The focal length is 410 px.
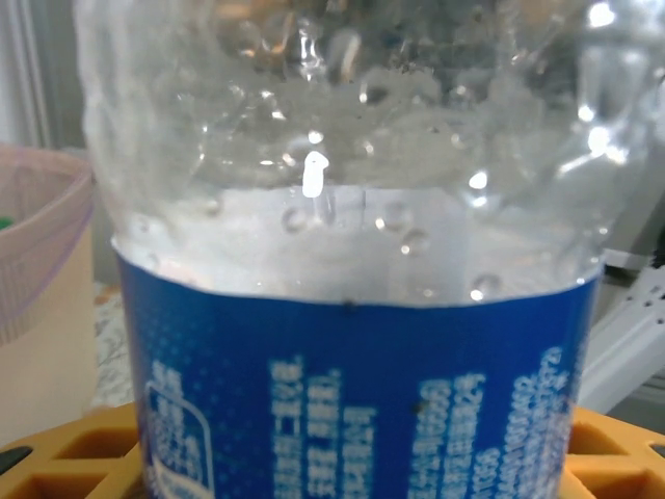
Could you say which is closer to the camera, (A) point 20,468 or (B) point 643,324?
(A) point 20,468

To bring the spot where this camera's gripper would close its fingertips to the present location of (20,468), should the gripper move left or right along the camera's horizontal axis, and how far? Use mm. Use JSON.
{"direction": "left", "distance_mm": 47}

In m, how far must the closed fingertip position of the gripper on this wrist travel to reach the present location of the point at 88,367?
0.499

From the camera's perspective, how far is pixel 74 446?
67mm

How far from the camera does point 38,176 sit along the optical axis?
0.463 m

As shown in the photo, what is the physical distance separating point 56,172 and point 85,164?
4.2cm

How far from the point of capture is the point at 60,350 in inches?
16.02

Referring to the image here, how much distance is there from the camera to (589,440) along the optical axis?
69 millimetres

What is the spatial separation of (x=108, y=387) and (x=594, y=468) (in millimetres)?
614

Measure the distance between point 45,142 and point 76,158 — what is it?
1.094 feet

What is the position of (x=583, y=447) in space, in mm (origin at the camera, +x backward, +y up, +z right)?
(-70, -34, 44)

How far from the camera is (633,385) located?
37.0 centimetres

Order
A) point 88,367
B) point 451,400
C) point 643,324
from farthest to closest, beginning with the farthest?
point 88,367
point 643,324
point 451,400

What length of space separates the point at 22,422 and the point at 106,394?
0.512ft

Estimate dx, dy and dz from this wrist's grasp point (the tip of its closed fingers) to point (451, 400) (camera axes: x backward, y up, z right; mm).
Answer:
(47, 18, 12)

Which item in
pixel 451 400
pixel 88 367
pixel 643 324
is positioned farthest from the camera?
pixel 88 367

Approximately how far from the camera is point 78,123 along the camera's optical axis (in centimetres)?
73.0

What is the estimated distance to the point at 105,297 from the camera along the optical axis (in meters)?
0.715

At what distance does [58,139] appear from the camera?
0.735m

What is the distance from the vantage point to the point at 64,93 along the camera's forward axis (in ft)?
2.308

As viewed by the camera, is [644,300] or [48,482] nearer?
[48,482]

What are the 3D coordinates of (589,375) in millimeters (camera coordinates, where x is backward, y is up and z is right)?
(-382, -119, 246)

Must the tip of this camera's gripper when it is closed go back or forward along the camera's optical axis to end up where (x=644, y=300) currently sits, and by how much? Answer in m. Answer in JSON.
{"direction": "forward", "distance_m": 0.275}

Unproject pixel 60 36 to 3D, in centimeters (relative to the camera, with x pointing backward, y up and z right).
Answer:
(-66.1, 34.7, -43.6)

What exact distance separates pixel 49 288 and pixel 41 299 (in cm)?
1.2

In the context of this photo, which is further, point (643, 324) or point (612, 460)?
point (643, 324)

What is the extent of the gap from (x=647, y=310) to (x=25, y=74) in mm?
886
